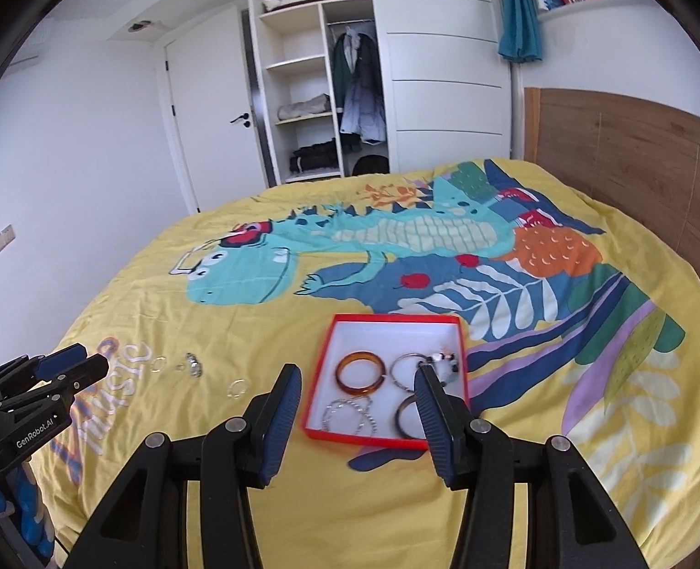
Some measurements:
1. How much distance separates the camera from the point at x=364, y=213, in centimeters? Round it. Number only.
88
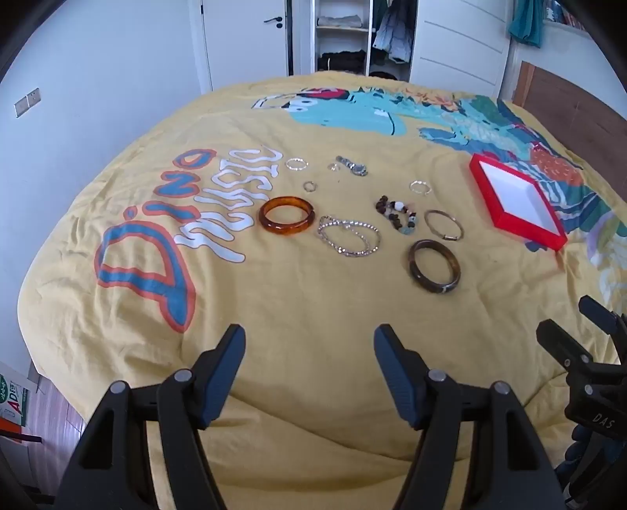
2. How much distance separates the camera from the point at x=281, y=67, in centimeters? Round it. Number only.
148
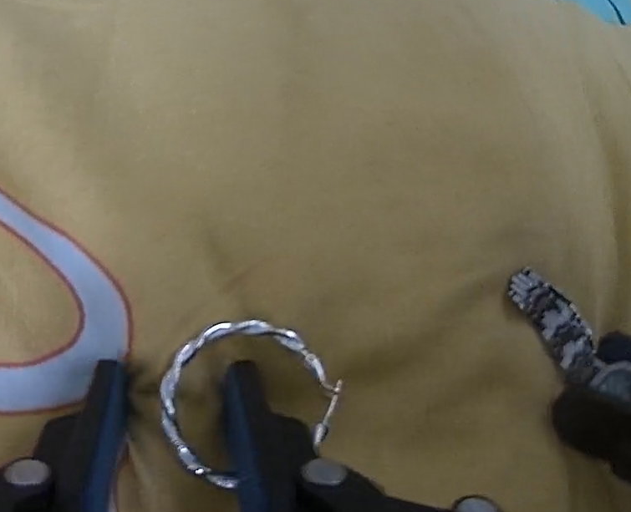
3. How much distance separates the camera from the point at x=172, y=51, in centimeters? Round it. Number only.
14
